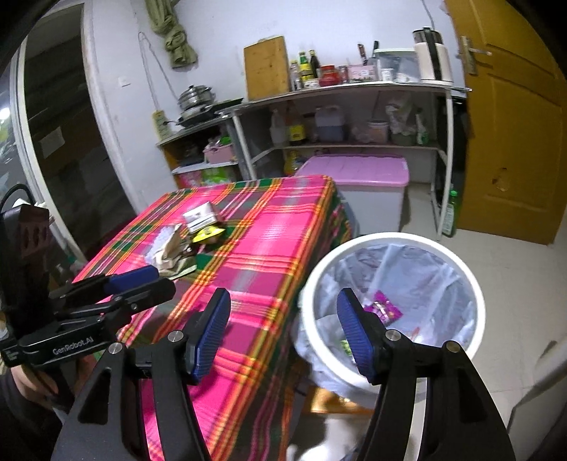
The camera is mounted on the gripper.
The camera is separated from the purple wrapper at pixel (385, 308) by 335 mm.
The spot at (121, 325) has a depth from the camera of 106 mm.
Seen from the camera, of the pink-lidded storage box at pixel (357, 170) and the bin at pixel (389, 235) the further one is the pink-lidded storage box.
